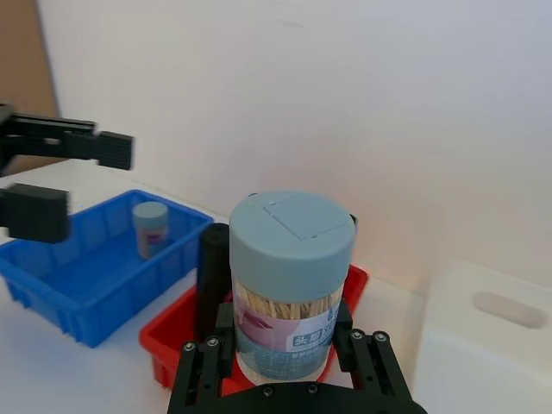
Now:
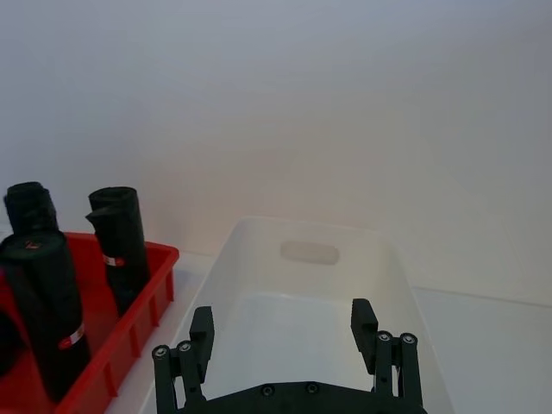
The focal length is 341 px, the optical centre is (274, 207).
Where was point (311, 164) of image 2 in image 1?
[528, 214]
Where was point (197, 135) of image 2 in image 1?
[402, 164]
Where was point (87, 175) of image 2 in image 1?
[282, 182]
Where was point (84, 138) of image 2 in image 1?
[289, 149]
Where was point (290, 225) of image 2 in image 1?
[494, 277]
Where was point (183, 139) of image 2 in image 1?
[386, 165]
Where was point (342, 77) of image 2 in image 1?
out of view
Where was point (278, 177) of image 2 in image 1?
[481, 220]
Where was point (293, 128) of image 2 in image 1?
[517, 175]
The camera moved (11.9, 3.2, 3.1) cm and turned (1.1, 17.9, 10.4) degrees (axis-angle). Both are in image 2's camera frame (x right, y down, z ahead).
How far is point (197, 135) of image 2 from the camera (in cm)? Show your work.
Same point in image 1: (402, 164)
Lens distortion: small
With the camera's turn undone = (402, 164) rotated by (-1.1, -17.9, -10.4) degrees = (282, 161)
Parallax in x = 282 - 197 = 85 px
Pixels from centre = 282 - 274 = 8 px
Depth = (focal length · move right - pixels from centre · move ahead) / parallax = (341 · 11.9 - 8 · 3.1) / 85 = (4057.9 - 24.8) / 85 = 4033.1 / 85 = 47.4 cm
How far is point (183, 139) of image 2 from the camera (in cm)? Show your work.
Same point in image 1: (386, 165)
Lens distortion: small
With the camera's turn undone = (386, 165) rotated by (-1.1, -17.9, -10.4) degrees = (268, 164)
Parallax in x = 268 - 183 = 85 px
Pixels from centre = 268 - 274 = -6 px
Depth = (focal length · move right - pixels from centre · move ahead) / parallax = (341 · 11.9 - (-6) · 3.1) / 85 = (4057.9 - (-18.6)) / 85 = 4076.5 / 85 = 48.0 cm
